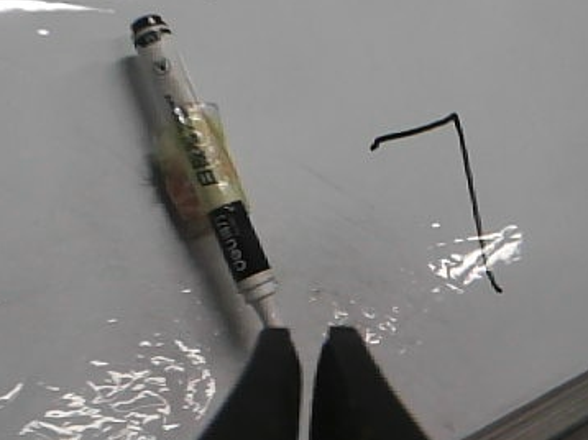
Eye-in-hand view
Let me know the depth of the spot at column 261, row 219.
The depth is 0.330 m.
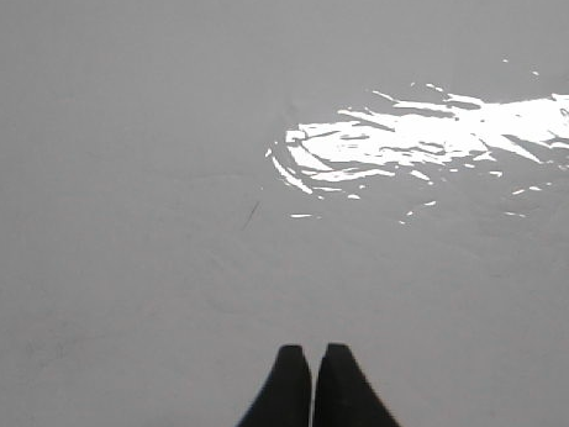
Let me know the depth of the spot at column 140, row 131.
The depth is 0.318 m.
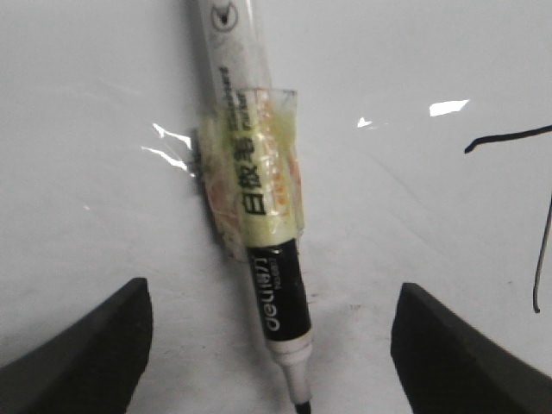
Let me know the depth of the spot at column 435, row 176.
The depth is 0.158 m.
